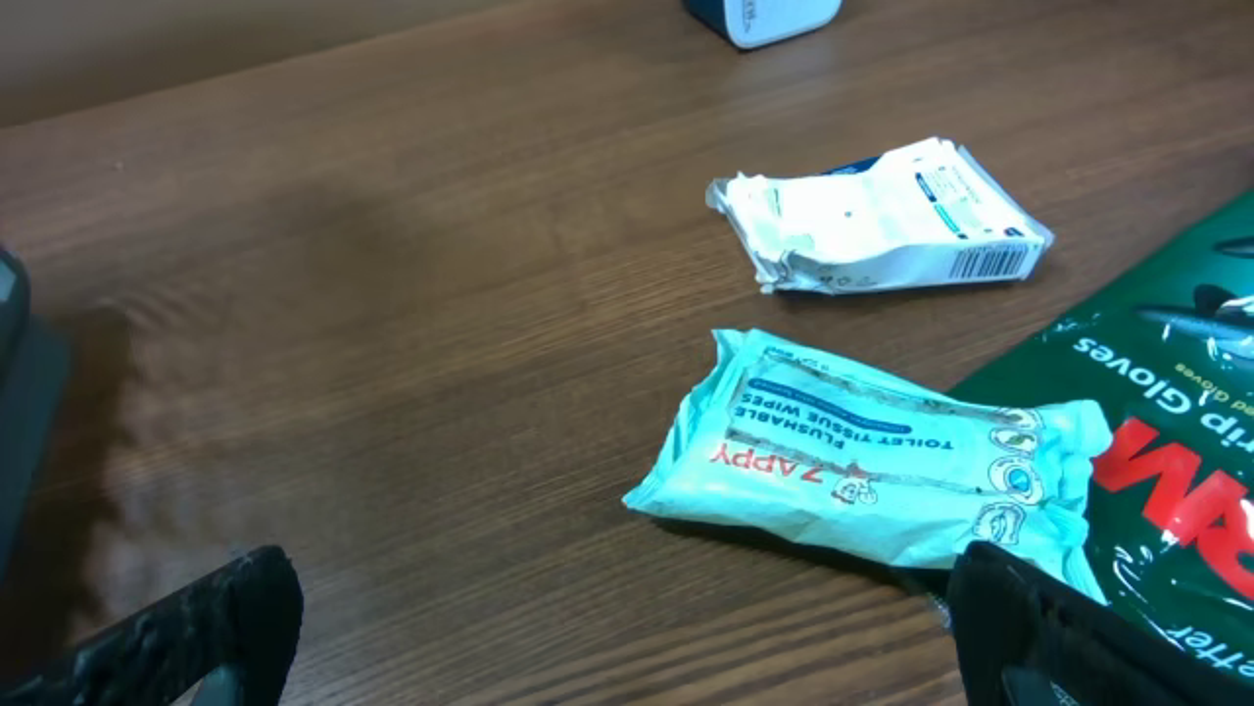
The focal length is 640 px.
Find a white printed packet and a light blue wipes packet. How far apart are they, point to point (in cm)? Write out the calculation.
White printed packet: at (898, 222), depth ≈ 26.1 cm
Light blue wipes packet: at (819, 452), depth ≈ 18.3 cm
Offset in the image plane ≈ 10.0 cm
Depth offset = 26.1 - 18.3 = 7.8 cm
Total distance = √(offset in the image plane² + depth offset²) = √(10.0² + 7.8²) = 12.7 cm
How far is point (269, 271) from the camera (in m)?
0.322
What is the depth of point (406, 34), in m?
0.496
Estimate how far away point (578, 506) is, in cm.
21.8
